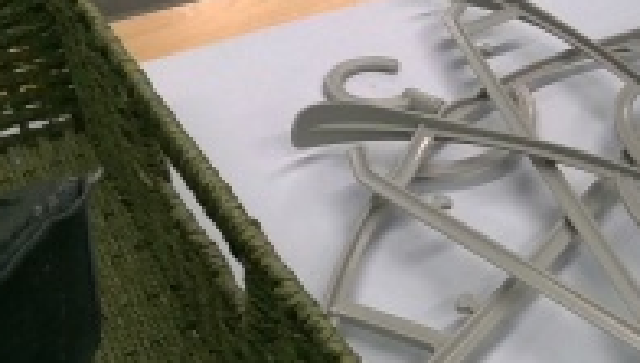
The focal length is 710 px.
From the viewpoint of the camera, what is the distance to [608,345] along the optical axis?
30.8 centimetres

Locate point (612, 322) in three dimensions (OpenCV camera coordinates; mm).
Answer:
(122, 58, 293)

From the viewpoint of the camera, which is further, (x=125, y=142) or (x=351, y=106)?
(x=351, y=106)

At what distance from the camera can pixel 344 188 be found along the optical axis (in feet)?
1.245

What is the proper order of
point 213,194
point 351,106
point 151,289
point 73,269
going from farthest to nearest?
point 351,106, point 151,289, point 213,194, point 73,269

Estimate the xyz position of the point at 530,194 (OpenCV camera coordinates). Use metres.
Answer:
(0.113, 0.007, 0.379)

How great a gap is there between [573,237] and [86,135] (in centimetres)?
26.4

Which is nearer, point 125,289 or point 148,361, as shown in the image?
point 148,361

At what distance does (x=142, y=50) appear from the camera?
0.503 meters

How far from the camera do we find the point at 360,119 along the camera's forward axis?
40.7 centimetres

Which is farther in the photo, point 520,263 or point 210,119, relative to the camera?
point 210,119

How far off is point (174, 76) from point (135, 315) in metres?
0.191

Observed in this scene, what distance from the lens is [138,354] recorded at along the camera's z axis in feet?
0.963

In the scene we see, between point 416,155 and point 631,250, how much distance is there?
0.392 ft

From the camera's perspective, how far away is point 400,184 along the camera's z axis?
370 millimetres

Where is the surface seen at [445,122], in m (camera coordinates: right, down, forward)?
(0.070, -0.033, 0.393)

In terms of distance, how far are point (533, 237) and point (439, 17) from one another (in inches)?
8.72

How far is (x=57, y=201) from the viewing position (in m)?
0.085

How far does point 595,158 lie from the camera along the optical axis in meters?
0.364

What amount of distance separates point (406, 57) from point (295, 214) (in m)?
0.168

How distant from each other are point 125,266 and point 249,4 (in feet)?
0.961

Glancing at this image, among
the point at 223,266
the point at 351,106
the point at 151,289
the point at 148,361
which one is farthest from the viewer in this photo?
the point at 351,106

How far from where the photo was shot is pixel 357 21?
0.510 meters
